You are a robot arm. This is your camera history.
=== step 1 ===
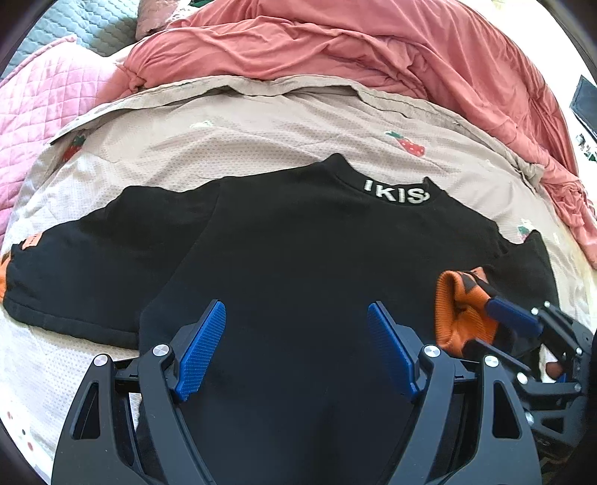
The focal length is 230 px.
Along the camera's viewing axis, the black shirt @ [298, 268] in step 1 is one hundred seventy-five millimetres out.
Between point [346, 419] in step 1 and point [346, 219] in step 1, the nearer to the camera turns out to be point [346, 419] in step 1.
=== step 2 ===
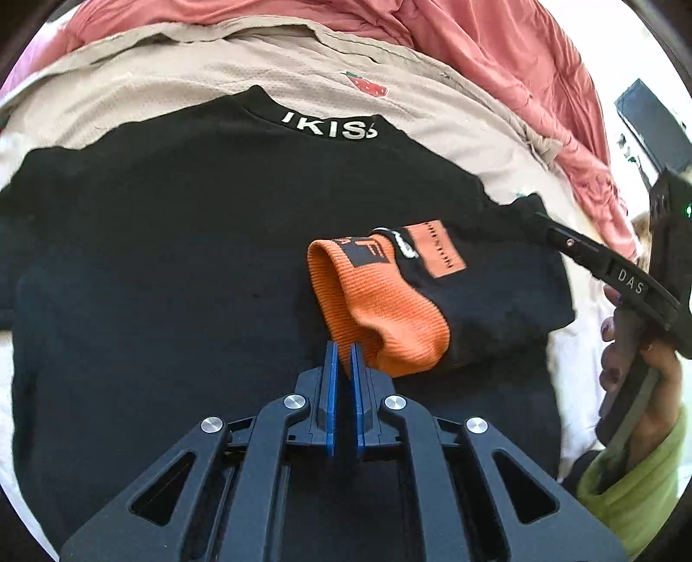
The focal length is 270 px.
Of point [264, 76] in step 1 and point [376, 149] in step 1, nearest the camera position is point [376, 149] in step 1.
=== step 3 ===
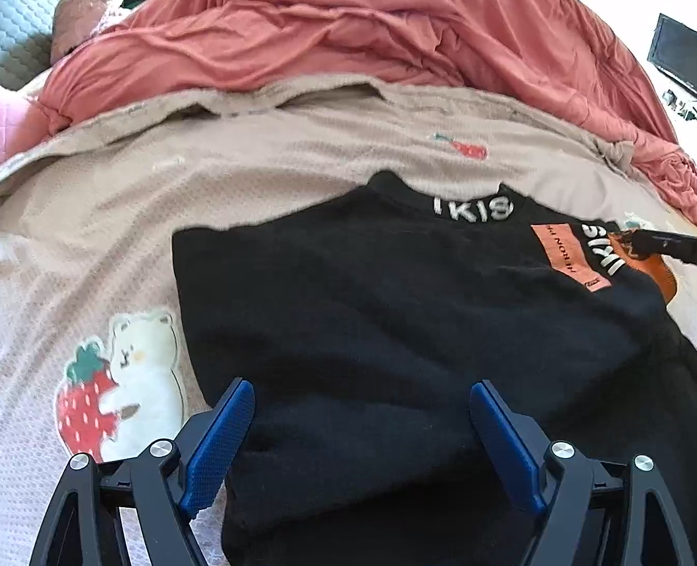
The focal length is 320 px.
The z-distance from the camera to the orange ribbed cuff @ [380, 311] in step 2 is one hundred twenty-five millimetres.
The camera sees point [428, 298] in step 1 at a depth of one hundred seventy-two millimetres.
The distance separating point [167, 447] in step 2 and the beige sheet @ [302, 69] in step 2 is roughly three hundred sixty-six millimetres.
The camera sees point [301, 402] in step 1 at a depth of one hundred twenty millimetres.
